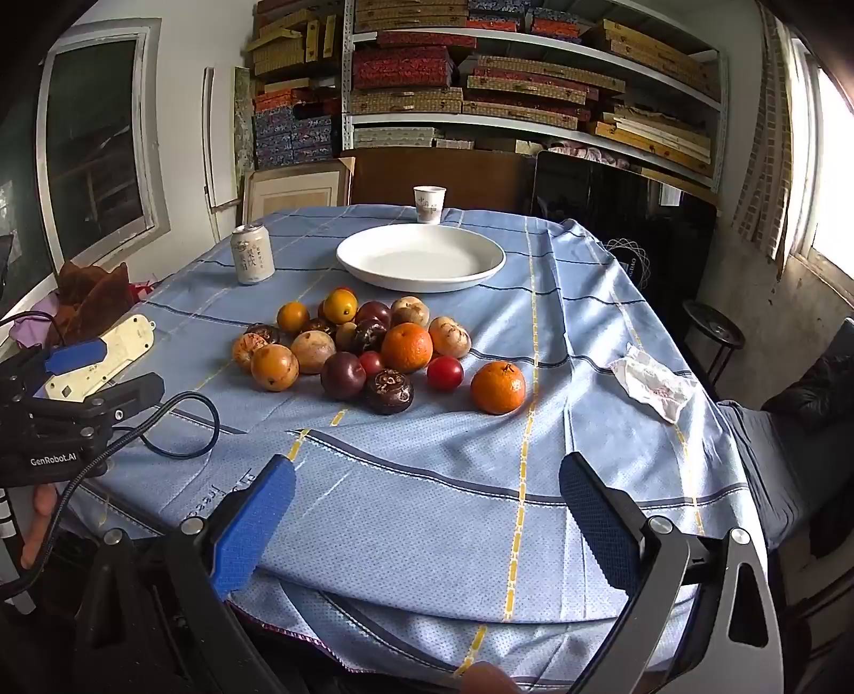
Q1. Does reaching the white paper cup with the camera take a longer move than reaching the small round red tomato-like fruit seen at (443, 372)?
A) no
B) yes
A1. B

Q2. Cutting away the image from the bottom up, is the small round red tomato-like fruit seen at (443, 372) gone before the white paper cup?
A) yes
B) no
A2. A

